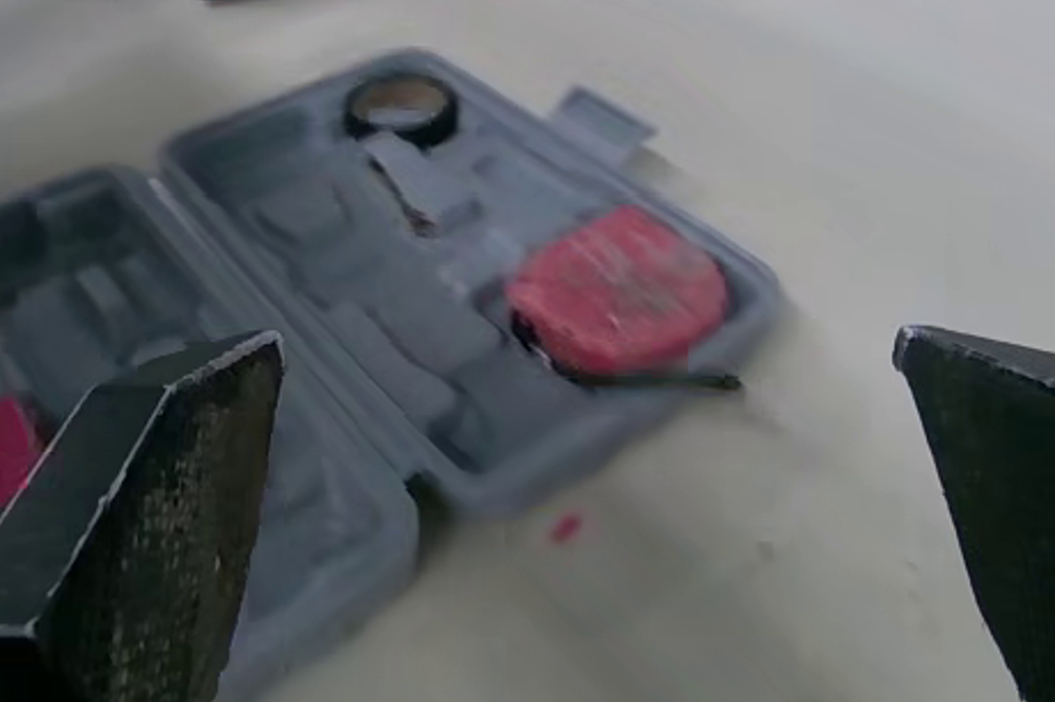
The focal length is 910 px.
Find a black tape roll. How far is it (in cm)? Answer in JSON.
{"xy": [404, 104], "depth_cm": 34.9}
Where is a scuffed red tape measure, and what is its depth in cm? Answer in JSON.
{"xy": [620, 294], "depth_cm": 25.8}
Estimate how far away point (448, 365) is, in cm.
25.2
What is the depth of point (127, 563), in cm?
6.4
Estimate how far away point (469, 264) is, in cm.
28.3
